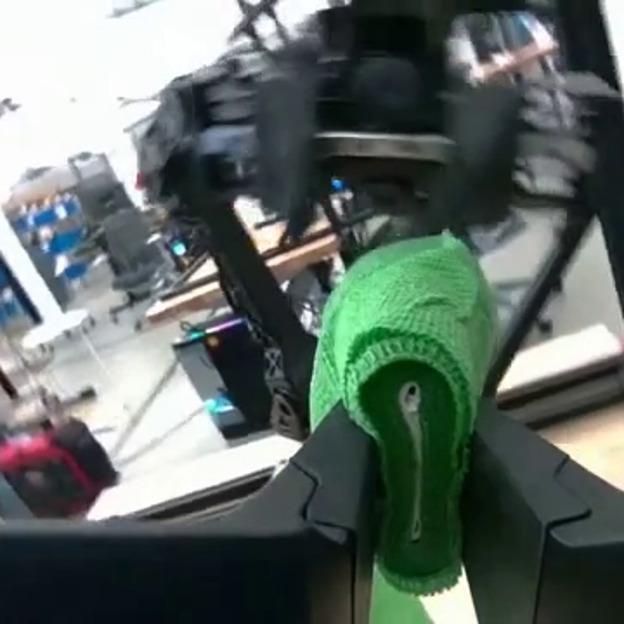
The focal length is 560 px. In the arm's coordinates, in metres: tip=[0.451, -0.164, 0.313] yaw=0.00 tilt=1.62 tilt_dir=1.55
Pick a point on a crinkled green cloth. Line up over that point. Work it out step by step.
Crinkled green cloth: pixel (401, 390)
Going straight down, the gripper lands at: (414, 414)
Offset right in the image ≈ 0.002 m
Offset up in the image ≈ -0.022 m (measured in the arm's xy plane; from this camera angle, the point appears above the landing spot)
Image right, in the arm's axes = (cos(yaw), sin(yaw)) = (cos(0.00), sin(0.00)) = (1.000, 0.000)
Image up, in the arm's axes = (-sin(yaw), cos(yaw)) = (0.000, 1.000)
Move = offset right × image right + offset up × image up = 0.002 × (1.000, 0.000) + (-0.022) × (0.000, 1.000) = (0.002, -0.022) m
Goal = tip + move = (0.451, -0.164) + (0.002, -0.022) = (0.453, -0.186) m
Distance to move = √(0.002² + (-0.022)²) = 0.022 m
Lined up already (within 0.02 m)? 0.022 ≥ 0.02, so no
